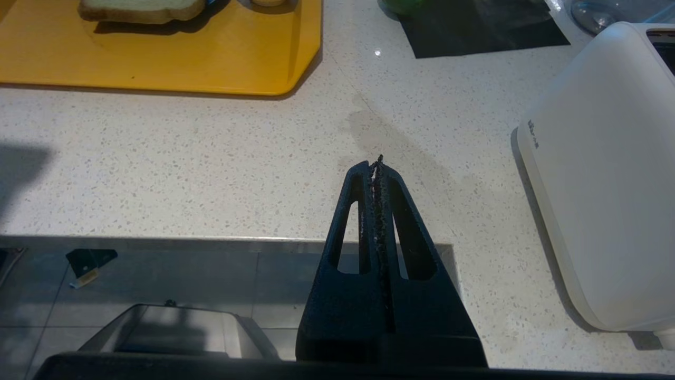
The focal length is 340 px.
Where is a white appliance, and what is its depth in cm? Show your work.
Pixel: (606, 174)
Edge pixels: (595, 36), (595, 327)
Span in the image = 327 - 36 = 291 px
Actual span ≈ 24.4 cm
Depth = focal length * actual span / span in the image = 340 * 24.4 / 291 = 28.5 cm
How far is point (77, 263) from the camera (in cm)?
111.0
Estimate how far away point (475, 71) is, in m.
0.458
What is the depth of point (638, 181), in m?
0.242
